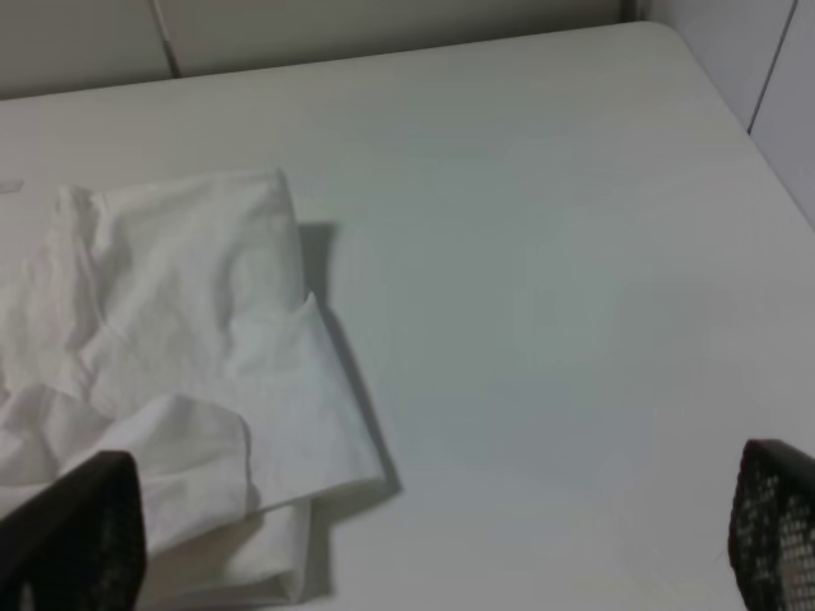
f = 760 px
side offset from the jaws to the shirt seen at (190,358) (cm) = left by 13.0
the shirt seen at (190,358) depth along approach from the jaw tips (cm) = 30.9
